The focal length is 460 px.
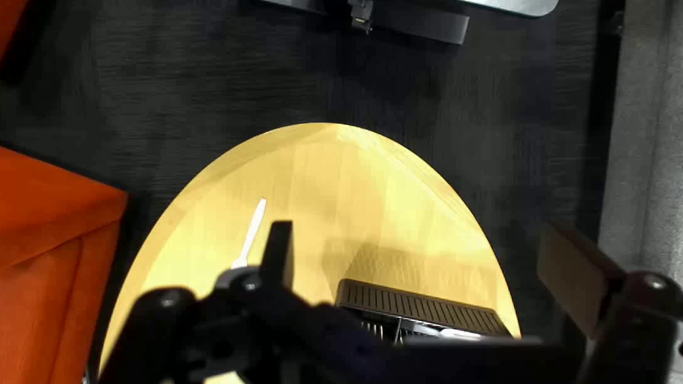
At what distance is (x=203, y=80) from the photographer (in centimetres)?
127.1

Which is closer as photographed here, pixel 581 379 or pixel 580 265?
pixel 581 379

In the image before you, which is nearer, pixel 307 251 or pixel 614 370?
pixel 614 370

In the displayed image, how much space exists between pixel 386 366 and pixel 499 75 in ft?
4.138

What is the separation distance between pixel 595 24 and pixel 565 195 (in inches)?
17.69

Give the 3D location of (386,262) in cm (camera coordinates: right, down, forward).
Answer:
(7.1, 11.3, 73.5)

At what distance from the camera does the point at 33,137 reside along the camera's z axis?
1306mm

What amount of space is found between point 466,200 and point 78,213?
37.81 inches

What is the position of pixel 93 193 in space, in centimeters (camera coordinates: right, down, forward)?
(-59.4, 0.3, 108.4)

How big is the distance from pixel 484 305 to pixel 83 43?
4.106 feet

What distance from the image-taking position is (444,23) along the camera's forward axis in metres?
1.152

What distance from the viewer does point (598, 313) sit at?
0.424ft

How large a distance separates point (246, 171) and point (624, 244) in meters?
0.893

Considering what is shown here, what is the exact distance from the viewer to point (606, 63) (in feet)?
3.962

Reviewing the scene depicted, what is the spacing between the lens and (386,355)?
84 millimetres

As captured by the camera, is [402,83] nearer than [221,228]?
No

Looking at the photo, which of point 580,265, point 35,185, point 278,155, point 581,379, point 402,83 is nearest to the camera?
point 581,379

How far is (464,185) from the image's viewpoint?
127.6 cm

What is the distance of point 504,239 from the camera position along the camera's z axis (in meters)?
1.293

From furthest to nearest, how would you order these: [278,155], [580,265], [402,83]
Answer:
[402,83] > [278,155] > [580,265]

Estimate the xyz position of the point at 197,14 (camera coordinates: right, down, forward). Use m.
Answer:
(-0.397, -0.491, 1.249)

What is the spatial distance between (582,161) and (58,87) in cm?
147.9

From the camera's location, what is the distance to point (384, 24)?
1.158 meters
